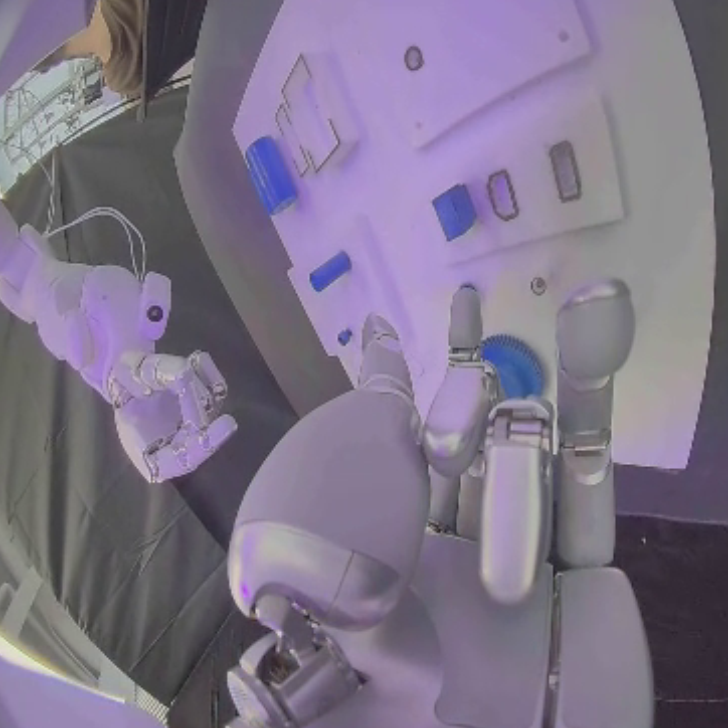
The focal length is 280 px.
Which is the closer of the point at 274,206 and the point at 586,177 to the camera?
the point at 586,177

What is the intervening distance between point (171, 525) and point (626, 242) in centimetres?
127.4

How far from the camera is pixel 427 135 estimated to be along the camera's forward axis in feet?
0.470

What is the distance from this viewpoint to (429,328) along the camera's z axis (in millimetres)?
232

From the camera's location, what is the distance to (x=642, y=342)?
10.7 cm

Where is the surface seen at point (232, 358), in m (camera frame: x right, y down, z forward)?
(-0.516, -0.018, 1.019)

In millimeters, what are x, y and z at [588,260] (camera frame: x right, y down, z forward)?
(124, -49, 115)

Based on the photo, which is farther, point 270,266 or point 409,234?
point 270,266

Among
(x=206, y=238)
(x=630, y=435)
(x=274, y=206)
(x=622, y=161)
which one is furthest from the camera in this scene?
(x=206, y=238)

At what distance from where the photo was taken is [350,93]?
0.545ft

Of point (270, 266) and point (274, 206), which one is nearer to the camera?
point (274, 206)

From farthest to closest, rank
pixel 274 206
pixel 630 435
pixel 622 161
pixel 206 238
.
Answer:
1. pixel 206 238
2. pixel 274 206
3. pixel 630 435
4. pixel 622 161

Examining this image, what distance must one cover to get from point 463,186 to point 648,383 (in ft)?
0.518

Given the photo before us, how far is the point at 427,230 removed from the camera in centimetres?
18.2

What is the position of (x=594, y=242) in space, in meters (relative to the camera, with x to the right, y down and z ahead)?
(0.123, -0.055, 0.109)

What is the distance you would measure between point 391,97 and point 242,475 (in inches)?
45.21

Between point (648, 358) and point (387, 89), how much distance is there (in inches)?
8.56

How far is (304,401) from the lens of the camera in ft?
1.952

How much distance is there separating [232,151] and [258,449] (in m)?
0.949

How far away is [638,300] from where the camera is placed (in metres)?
0.101

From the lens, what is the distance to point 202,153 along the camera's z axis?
15.39 inches

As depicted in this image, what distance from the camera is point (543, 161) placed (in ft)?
0.344

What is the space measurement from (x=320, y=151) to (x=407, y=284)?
0.112 m
